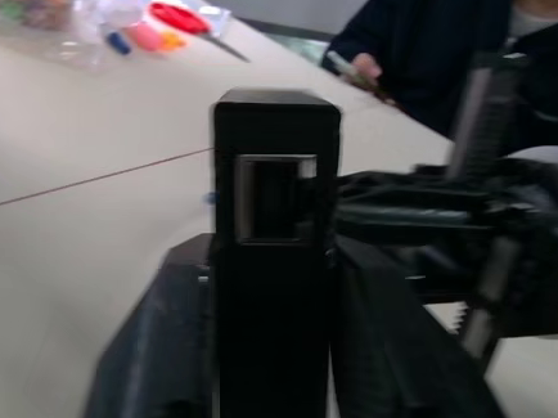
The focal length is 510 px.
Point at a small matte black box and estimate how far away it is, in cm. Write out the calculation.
Position in the image: (274, 260)
Opposite edges: (211, 262), (325, 263)
Size in pixels = √((325 − 211)² + (263 − 262)²) = 114 px
True size ≈ 1.9 cm
Distance from the camera = focal length × true size ÷ size in pixels = 510 × 1.9 ÷ 114 = 8.5 cm
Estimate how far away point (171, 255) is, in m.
0.087
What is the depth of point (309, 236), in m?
0.085
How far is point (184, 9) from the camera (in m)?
0.740
